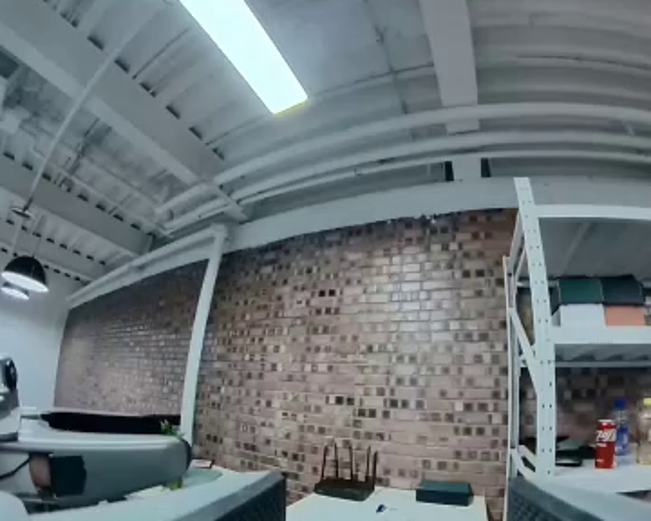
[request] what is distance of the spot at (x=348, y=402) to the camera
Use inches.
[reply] 54.0 in
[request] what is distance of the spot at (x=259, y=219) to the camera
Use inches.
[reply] 98.9 in
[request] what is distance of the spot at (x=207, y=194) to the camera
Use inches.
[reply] 96.3 in
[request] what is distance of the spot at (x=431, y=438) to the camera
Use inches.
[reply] 41.9 in
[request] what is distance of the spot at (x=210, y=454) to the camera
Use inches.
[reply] 66.1 in
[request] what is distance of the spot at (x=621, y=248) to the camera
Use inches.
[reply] 29.5 in
